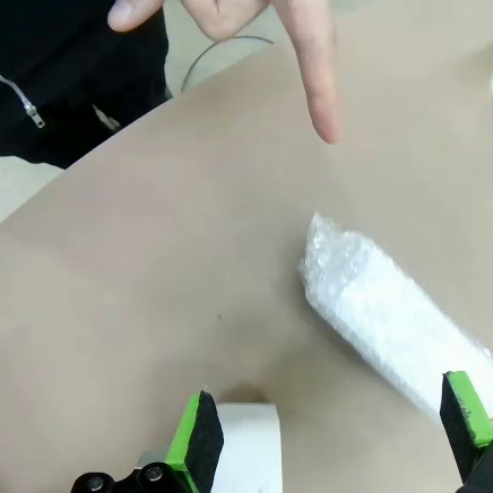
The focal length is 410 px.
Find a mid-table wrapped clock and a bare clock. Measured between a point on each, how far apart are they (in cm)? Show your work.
Mid-table wrapped clock: at (400, 322), depth ≈ 24.4 cm
Bare clock: at (245, 469), depth ≈ 23.8 cm
Gap in the image plane ≈ 13.4 cm
Depth gap = 24.4 - 23.8 = 0.6 cm
Straight-line distance = √(gap in the image plane² + depth gap²) = √(13.4² + 0.6²) = 13.4 cm
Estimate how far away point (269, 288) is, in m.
0.32
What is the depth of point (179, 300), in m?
0.31
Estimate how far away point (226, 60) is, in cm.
123.6
